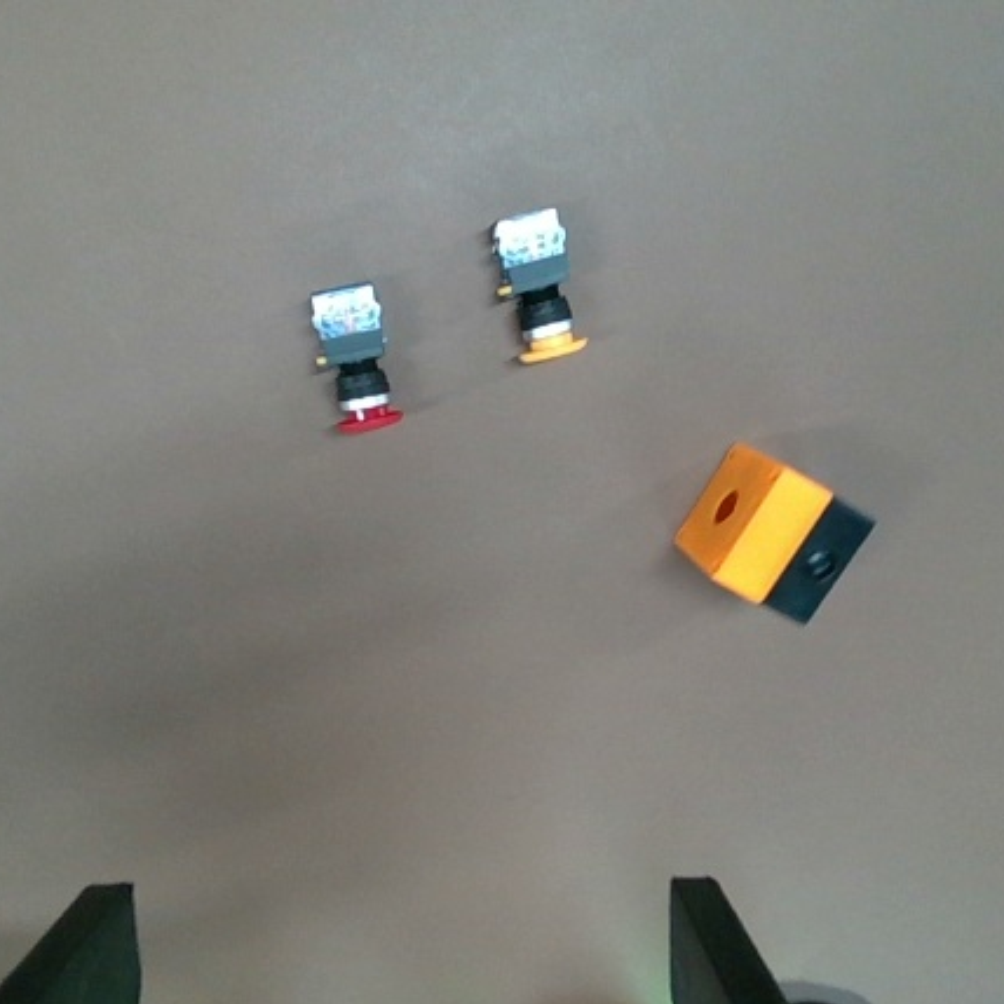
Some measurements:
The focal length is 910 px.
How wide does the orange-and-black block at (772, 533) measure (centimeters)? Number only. 9
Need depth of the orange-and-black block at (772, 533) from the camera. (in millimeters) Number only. 493
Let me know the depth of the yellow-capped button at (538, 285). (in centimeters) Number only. 49
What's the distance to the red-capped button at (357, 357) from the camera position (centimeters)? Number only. 49
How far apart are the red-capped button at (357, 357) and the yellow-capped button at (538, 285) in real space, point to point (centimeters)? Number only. 11
